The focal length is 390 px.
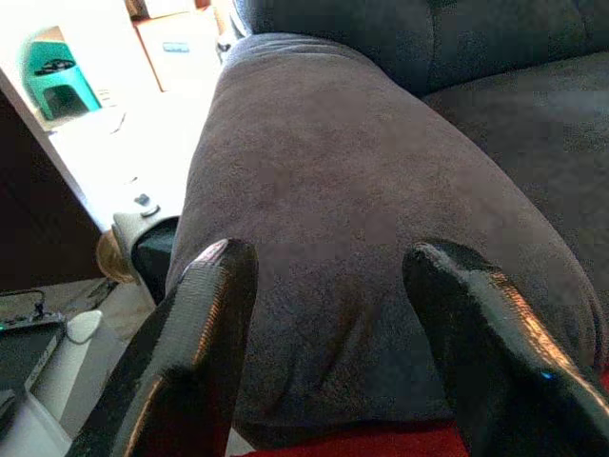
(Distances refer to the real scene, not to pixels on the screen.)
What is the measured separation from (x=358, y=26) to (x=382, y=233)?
508 millimetres

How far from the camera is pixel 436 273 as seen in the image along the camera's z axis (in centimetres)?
8.8

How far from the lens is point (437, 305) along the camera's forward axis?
0.289ft

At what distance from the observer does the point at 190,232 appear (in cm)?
23.3

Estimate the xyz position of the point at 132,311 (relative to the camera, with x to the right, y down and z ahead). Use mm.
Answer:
(-424, 206, 925)

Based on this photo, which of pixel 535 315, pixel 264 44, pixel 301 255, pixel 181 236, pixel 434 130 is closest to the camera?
pixel 535 315

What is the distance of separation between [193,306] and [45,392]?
44.0 cm

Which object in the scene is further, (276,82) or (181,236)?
(276,82)

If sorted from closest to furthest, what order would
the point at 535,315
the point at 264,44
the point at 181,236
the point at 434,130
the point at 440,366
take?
the point at 535,315, the point at 440,366, the point at 181,236, the point at 434,130, the point at 264,44

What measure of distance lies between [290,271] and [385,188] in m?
0.074

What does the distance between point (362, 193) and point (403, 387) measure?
0.102 metres

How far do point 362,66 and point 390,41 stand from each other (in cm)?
17.4

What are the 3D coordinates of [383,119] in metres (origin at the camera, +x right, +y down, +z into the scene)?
(0.057, -0.081, 0.292)

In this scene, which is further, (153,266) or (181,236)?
(153,266)

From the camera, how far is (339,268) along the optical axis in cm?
18.3

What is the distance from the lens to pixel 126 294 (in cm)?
96.6

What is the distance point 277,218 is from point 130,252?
73.3 centimetres

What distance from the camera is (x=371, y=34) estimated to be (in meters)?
0.598

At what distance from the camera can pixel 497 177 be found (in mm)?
266

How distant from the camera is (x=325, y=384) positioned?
18.6cm

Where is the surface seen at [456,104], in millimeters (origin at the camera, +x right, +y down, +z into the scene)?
(221, -183, 574)

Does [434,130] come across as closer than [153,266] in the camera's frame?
Yes

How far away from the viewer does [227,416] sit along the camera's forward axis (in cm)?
7.6
